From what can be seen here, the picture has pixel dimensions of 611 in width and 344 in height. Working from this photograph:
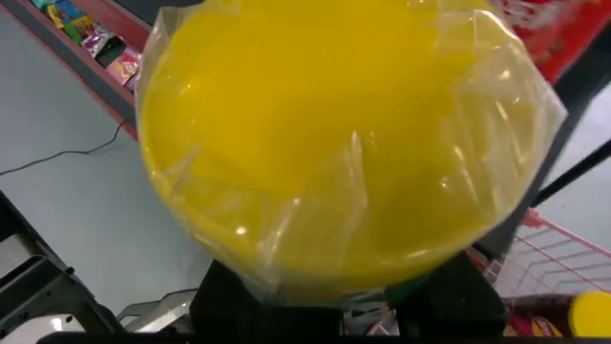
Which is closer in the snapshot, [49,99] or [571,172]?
[571,172]

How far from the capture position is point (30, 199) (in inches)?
53.30

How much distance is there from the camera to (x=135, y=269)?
1.189 metres

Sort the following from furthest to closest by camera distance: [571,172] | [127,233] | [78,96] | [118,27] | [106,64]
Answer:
[78,96]
[127,233]
[106,64]
[571,172]
[118,27]

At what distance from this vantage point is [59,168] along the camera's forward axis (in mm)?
1401

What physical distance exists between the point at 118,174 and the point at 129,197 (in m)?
0.132

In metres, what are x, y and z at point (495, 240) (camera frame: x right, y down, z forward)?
(0.149, 0.052, 0.244)

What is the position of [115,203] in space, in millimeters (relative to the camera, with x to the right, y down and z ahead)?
(-792, 125, 1305)

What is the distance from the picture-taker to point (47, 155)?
4.671 feet

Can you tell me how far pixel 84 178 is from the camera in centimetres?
136.9

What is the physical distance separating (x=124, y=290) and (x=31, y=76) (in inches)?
50.68

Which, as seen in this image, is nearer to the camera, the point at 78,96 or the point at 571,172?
the point at 571,172

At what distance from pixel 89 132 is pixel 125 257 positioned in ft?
2.143

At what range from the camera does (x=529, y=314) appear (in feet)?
1.232

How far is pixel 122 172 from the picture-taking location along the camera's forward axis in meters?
1.359

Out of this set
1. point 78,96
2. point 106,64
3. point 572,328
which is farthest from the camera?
point 78,96

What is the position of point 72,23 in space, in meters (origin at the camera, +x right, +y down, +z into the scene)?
(-0.777, -0.501, 1.035)

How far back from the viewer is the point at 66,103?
1533mm

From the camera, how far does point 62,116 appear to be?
1.505m

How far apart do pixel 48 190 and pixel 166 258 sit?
2.215ft

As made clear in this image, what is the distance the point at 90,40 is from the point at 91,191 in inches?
25.77

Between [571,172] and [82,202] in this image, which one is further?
[82,202]

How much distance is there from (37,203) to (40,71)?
0.763 m
